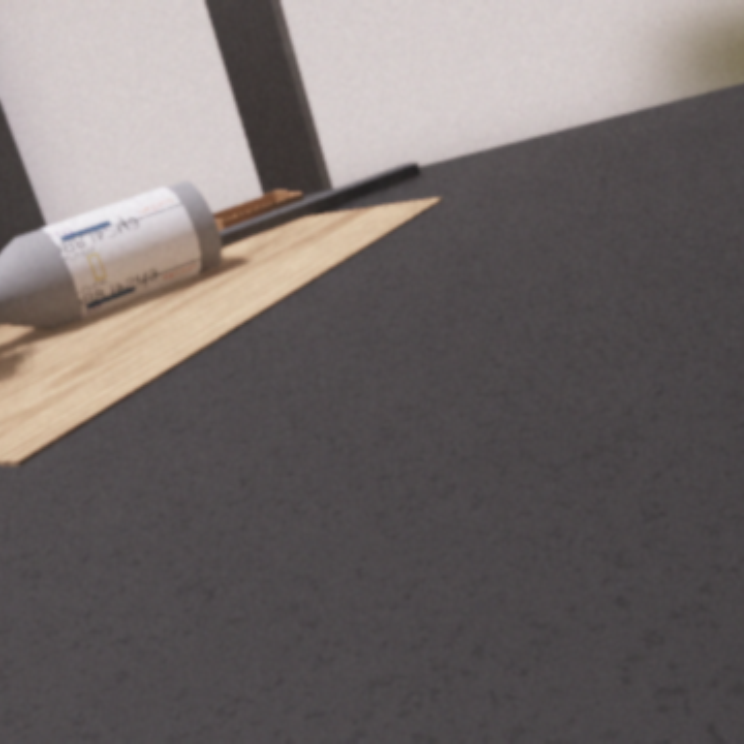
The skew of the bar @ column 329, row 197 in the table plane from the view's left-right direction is 32°.
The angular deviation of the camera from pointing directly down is 71°.
